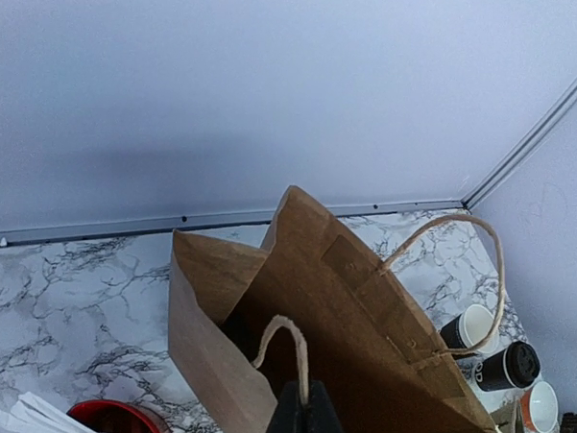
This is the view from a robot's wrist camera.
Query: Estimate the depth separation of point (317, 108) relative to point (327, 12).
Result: 12.3 cm
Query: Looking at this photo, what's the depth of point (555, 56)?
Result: 42.2 cm
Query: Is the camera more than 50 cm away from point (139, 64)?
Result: no
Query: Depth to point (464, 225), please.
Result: 76.4 cm
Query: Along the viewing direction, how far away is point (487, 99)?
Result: 49.9 cm
